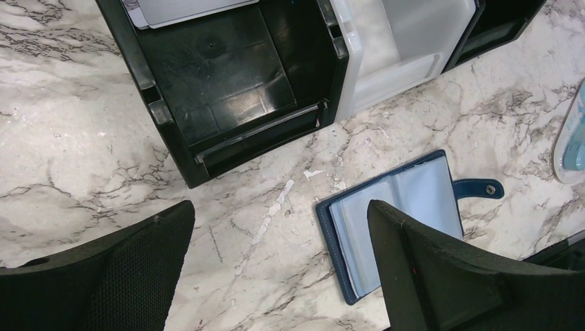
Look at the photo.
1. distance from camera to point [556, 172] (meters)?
0.40 meters.
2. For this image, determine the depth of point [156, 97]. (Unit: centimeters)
14 centimeters.
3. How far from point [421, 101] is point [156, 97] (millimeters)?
259 millimeters.
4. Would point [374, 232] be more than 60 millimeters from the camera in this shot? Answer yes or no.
Yes.
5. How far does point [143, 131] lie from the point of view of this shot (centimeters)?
21 centimeters.
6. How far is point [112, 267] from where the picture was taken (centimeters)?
8 centimeters.
